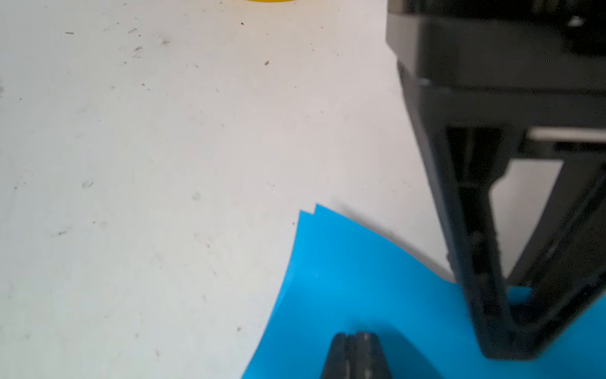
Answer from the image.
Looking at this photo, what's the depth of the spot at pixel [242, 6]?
229 mm
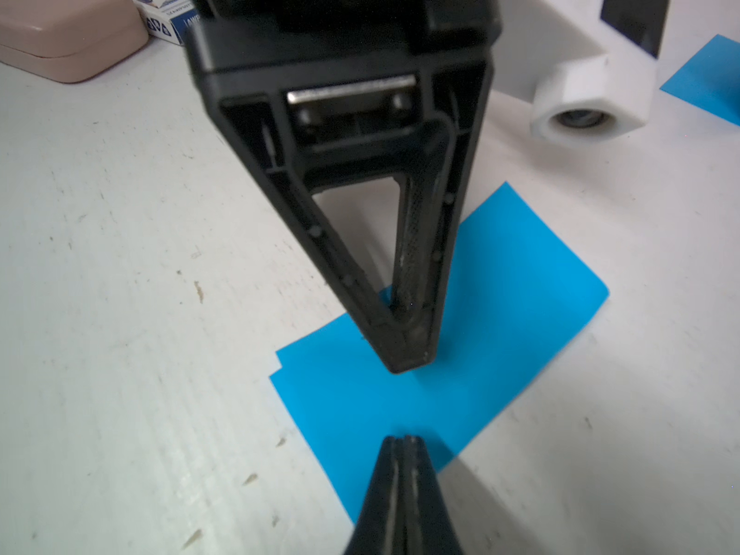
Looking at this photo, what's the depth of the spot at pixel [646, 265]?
129 mm
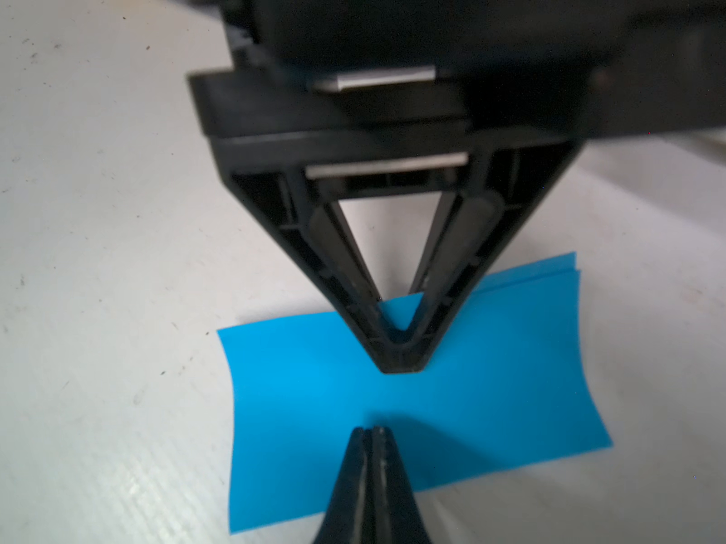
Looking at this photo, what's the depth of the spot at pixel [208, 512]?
92 mm
